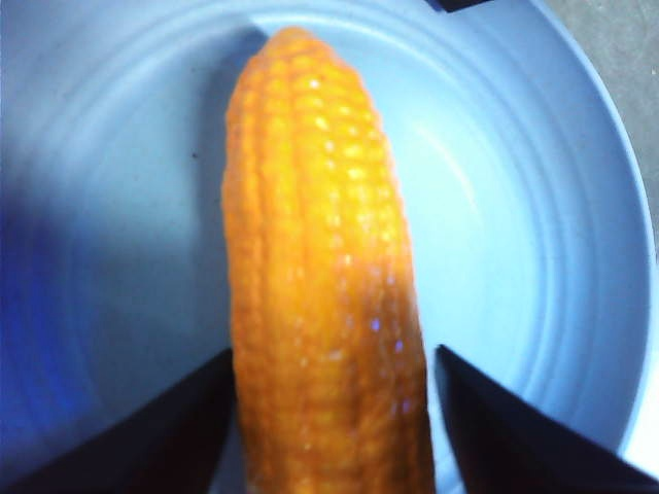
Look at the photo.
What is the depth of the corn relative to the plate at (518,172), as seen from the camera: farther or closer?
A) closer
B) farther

A) closer

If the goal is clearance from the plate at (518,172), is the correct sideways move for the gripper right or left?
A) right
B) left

B) left

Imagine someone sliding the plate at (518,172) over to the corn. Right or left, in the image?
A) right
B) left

B) left

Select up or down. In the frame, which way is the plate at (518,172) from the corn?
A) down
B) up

B) up

